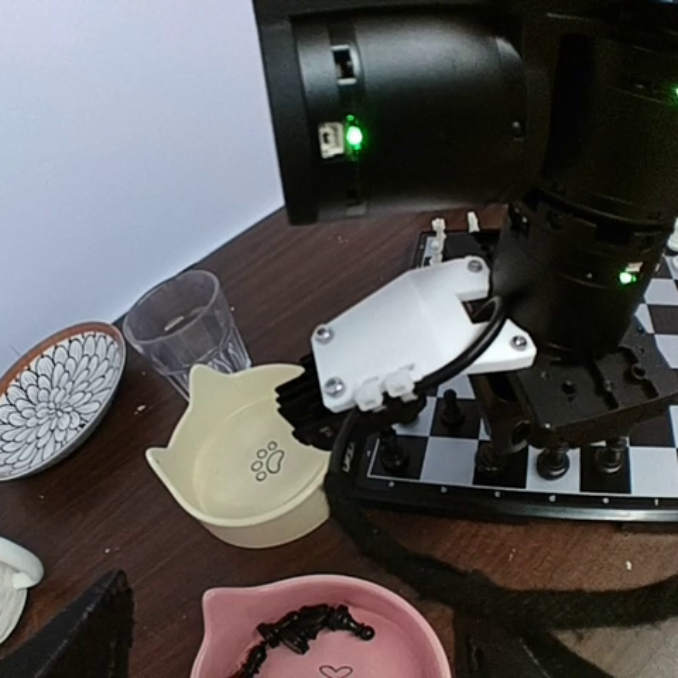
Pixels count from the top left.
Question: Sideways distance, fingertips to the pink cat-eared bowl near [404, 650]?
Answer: 5.6 centimetres to the right to line up with the pink cat-eared bowl near [404, 650].

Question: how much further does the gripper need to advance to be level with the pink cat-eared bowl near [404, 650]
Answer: 6.2 centimetres or so.

